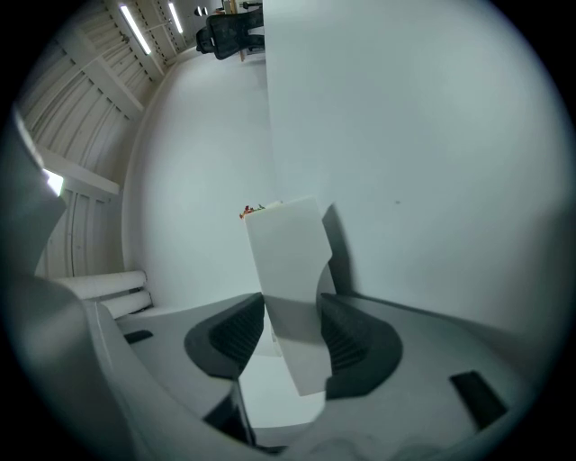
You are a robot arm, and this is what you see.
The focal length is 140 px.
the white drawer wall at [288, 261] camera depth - 10.5 cm
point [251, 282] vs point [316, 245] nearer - point [316, 245]
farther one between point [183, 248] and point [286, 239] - point [183, 248]
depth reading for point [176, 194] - 95.2 cm
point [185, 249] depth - 96.2 cm
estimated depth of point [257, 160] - 92.1 cm
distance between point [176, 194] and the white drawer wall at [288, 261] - 131.7 cm
